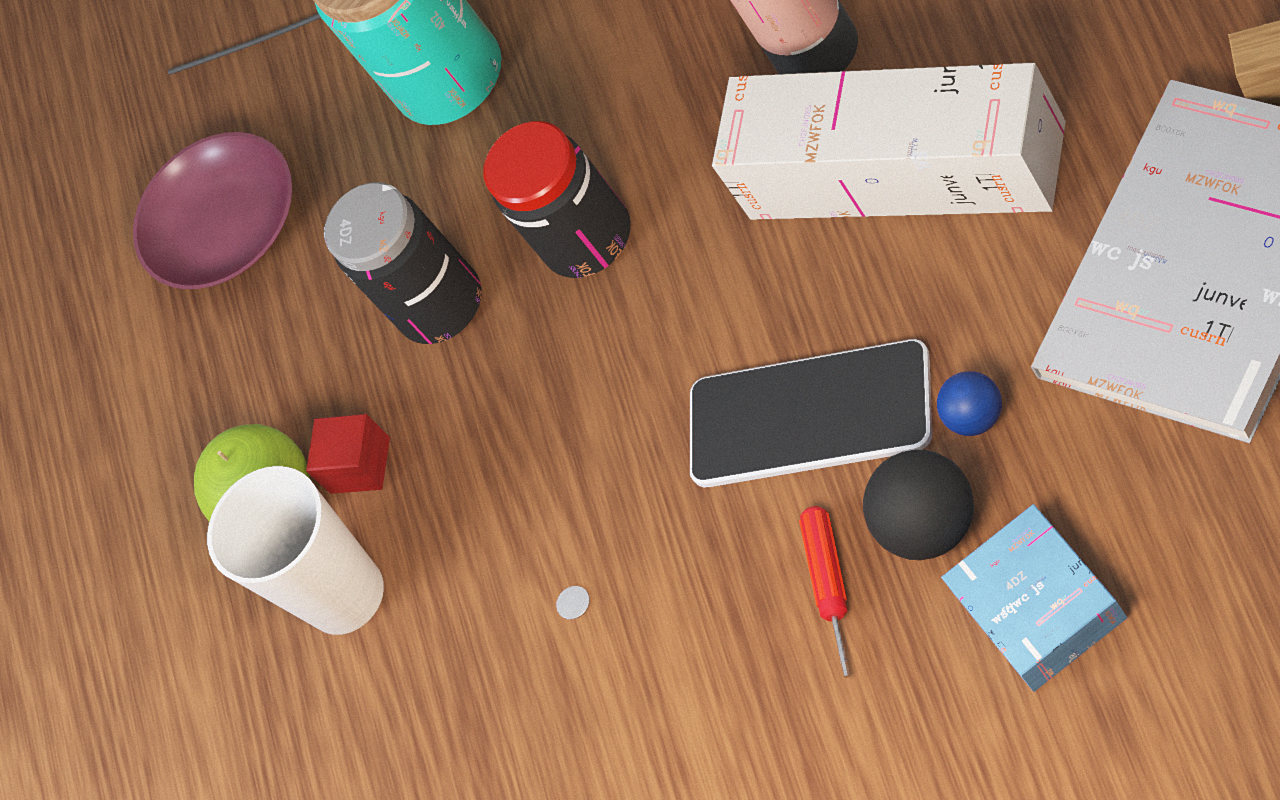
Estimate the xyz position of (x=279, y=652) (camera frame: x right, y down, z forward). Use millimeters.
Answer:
(-236, 165, 2162)

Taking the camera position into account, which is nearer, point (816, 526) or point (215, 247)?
point (816, 526)

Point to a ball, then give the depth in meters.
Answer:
(969, 403), 2.005 meters

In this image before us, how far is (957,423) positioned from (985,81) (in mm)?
220

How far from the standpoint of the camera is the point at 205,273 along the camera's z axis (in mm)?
2321

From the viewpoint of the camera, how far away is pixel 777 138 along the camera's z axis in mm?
2103

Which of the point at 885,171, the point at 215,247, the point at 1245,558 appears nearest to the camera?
the point at 1245,558

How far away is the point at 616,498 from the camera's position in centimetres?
211.6

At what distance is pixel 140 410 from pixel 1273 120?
801 mm

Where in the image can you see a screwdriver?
(825, 572)

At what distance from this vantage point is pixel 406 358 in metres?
2.23

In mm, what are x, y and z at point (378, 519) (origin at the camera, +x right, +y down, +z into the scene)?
(-172, 79, 2179)

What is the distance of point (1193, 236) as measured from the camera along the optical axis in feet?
6.63

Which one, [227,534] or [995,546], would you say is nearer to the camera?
[995,546]

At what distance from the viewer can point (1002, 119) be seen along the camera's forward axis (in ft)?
6.71

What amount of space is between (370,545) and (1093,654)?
1.648 feet

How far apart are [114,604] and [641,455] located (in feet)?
1.26

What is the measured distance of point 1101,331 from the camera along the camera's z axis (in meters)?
2.02

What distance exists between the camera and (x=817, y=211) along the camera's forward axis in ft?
7.04
